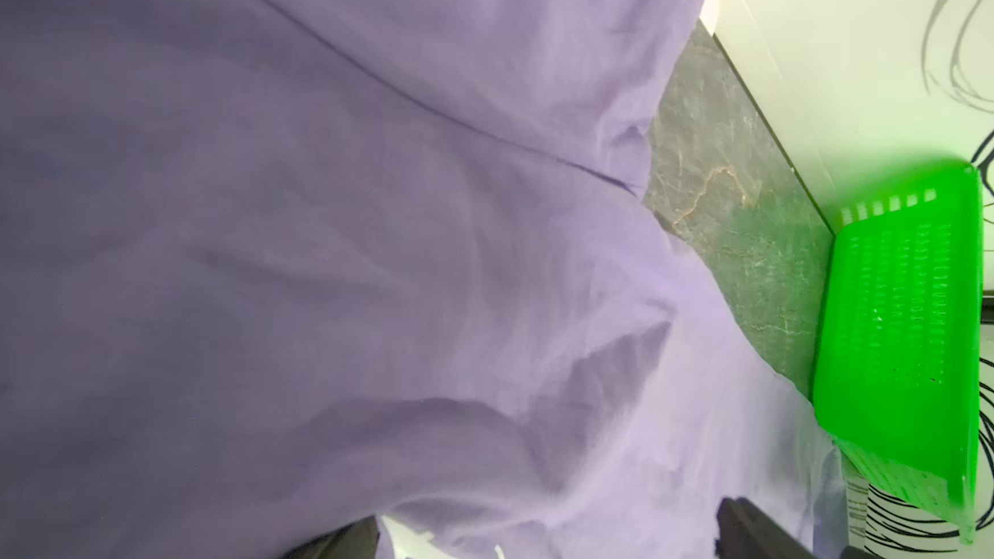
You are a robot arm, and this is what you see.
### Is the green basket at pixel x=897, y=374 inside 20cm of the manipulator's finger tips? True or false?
False.

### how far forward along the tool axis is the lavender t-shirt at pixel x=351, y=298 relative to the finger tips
Approx. 2.1cm.

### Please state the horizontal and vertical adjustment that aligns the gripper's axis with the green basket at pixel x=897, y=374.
Right by 27.1cm, then down by 9.3cm.

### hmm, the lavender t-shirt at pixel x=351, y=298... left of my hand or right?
Left.

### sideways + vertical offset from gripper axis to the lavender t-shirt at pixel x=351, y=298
Left by 4.7cm, then up by 4.6cm.

